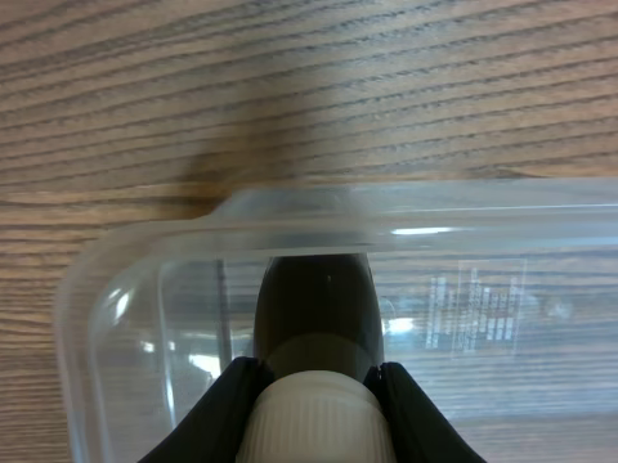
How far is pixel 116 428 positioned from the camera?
199mm

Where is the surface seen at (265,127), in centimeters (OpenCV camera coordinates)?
(-1.7, -4.0, 16.4)

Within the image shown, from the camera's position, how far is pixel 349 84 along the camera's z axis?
0.524 ft

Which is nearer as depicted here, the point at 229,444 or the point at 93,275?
the point at 229,444

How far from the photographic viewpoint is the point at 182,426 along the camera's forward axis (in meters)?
0.064

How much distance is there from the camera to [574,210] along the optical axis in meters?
0.173

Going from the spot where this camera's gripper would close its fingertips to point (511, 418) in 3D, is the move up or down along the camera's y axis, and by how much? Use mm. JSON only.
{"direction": "down", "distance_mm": 58}

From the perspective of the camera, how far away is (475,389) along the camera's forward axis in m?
0.196

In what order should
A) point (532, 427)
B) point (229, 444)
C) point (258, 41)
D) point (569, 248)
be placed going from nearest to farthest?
point (229, 444), point (258, 41), point (569, 248), point (532, 427)

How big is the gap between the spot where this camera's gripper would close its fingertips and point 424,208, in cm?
10.1

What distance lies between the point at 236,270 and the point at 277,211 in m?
0.031

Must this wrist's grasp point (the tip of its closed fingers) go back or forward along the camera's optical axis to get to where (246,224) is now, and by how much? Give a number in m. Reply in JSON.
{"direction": "forward", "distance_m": 0.078}

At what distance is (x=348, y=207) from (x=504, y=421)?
0.436 ft

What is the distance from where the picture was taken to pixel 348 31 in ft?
0.508

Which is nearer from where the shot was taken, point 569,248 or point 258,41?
point 258,41

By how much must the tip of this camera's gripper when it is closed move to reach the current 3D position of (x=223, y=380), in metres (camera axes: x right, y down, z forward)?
(-0.017, -0.006, -0.015)

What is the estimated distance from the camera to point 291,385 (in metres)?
0.076

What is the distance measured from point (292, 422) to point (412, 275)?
0.121 m

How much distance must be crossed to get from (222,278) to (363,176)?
2.89 inches

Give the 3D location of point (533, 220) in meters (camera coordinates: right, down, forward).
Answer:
(0.095, -0.005, 0.174)

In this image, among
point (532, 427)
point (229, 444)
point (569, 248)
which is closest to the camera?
point (229, 444)

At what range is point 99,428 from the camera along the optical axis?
0.650ft

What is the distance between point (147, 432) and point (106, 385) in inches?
1.25

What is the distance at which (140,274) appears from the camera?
0.587 feet

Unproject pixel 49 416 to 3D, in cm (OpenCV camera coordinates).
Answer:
(-12.2, 8.7, 19.7)

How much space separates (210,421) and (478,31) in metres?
0.159

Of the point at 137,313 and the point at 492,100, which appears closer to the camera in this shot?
the point at 492,100
